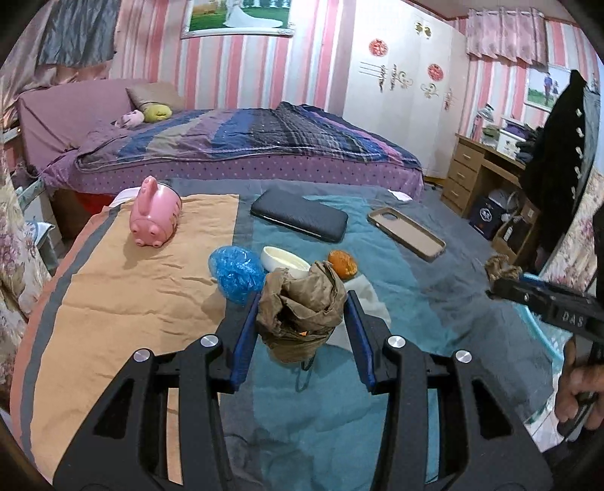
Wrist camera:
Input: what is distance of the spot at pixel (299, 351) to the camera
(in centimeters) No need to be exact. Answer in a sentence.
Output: From where the picture was taken, the spot at pixel (299, 351) is about 11 centimeters away.
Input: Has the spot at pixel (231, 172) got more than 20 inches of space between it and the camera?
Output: yes
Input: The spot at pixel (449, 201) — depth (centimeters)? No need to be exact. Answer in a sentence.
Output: The spot at pixel (449, 201) is at a depth of 198 centimeters.
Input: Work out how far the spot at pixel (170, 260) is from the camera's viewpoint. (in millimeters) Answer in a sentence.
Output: In this image, the depth of the spot at pixel (170, 260) is roughly 270 millimeters.
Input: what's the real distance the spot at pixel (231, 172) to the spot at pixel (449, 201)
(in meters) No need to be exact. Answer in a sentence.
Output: The segment joining the spot at pixel (231, 172) and the spot at pixel (449, 201) has a length of 2.09 meters.
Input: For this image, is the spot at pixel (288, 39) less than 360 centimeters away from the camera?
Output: yes
